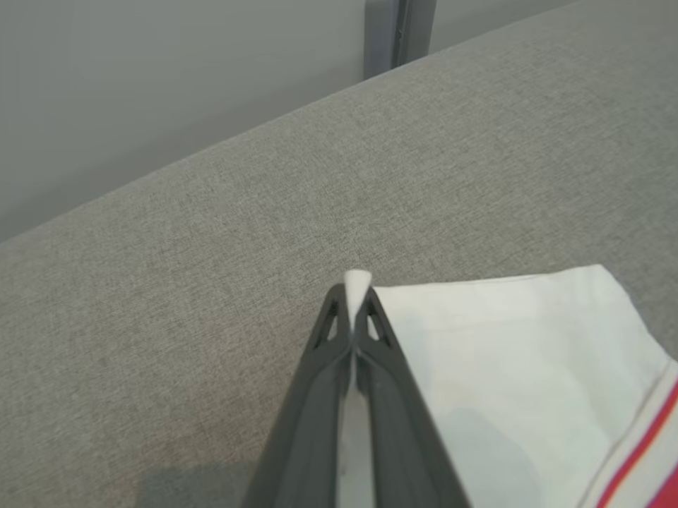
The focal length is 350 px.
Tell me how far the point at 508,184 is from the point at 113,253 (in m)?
0.199

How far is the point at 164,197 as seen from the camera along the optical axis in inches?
7.32

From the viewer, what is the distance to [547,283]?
146 mm

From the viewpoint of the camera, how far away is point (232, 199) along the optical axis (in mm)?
181

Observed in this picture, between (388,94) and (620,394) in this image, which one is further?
(388,94)

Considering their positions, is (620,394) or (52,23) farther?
(52,23)

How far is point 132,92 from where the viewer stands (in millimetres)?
397

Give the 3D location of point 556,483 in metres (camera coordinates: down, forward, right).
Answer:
(0.085, 0.115, 0.080)

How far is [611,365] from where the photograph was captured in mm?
128

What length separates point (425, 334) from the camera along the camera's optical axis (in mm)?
144

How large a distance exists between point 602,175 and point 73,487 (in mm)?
276

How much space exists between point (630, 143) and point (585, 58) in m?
0.070

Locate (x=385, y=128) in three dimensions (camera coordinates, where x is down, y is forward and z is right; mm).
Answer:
(-69, 192, 26)

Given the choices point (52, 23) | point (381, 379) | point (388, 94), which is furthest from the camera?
point (52, 23)

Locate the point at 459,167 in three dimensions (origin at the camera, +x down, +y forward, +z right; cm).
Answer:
(-4.5, 17.6, 6.2)

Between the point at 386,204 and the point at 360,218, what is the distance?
15 mm

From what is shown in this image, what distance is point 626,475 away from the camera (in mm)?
113

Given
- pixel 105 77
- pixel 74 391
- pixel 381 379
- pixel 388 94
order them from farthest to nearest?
1. pixel 105 77
2. pixel 388 94
3. pixel 74 391
4. pixel 381 379

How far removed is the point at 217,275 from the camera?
0.534 ft

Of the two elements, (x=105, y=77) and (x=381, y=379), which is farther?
(x=105, y=77)

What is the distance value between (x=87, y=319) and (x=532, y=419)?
0.195m

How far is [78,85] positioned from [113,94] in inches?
1.27

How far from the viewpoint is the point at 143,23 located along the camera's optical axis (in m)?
0.350
